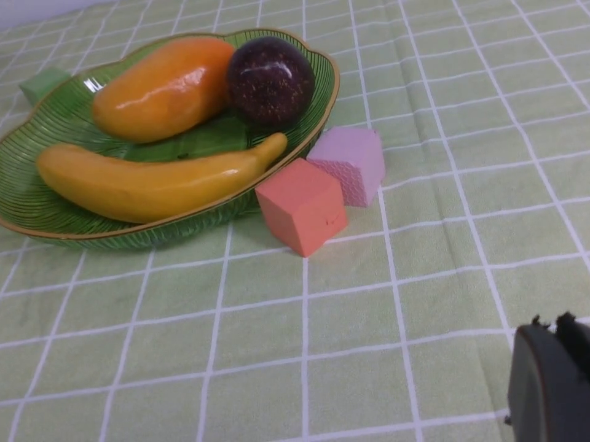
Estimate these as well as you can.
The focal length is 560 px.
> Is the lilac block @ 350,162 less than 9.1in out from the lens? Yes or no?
no
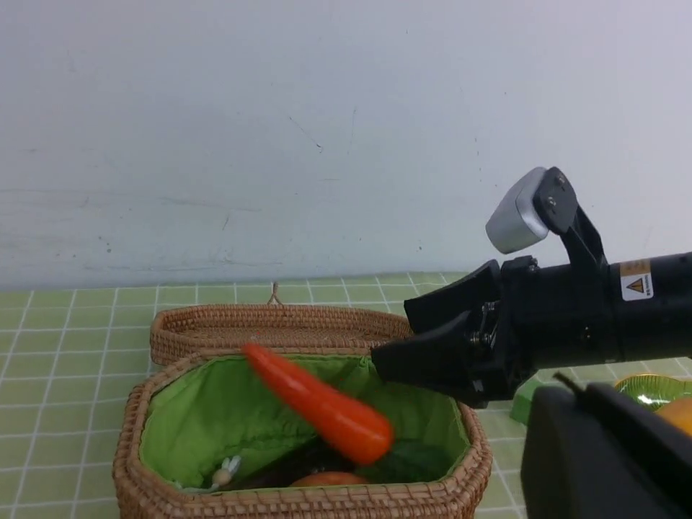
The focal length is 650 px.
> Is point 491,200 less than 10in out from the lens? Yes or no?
no
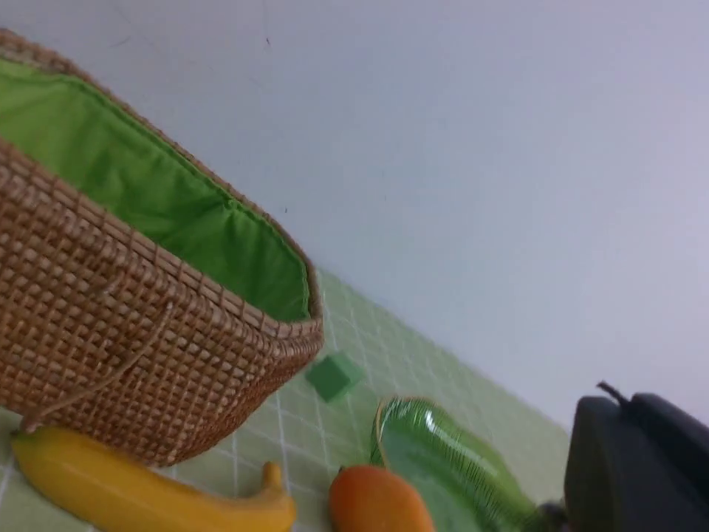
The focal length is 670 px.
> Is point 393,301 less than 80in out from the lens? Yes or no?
yes
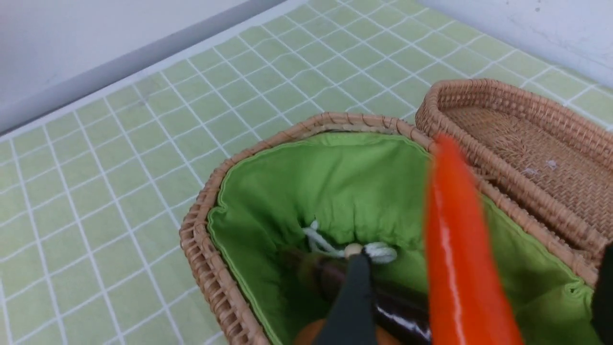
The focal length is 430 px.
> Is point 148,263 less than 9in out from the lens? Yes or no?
no
